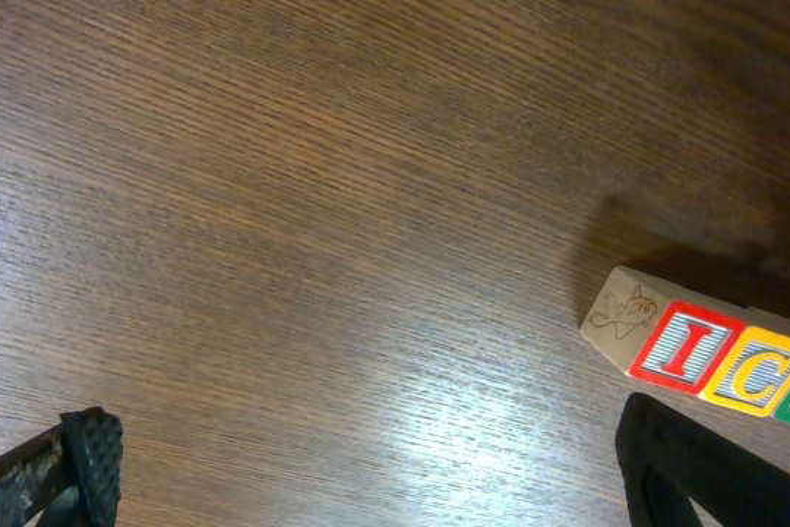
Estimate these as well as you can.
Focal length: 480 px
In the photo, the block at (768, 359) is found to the right of the gripper.
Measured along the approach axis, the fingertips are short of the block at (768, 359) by 2.2 in.
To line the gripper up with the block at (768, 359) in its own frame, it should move 5.5 in to the right and 1.0 in down.
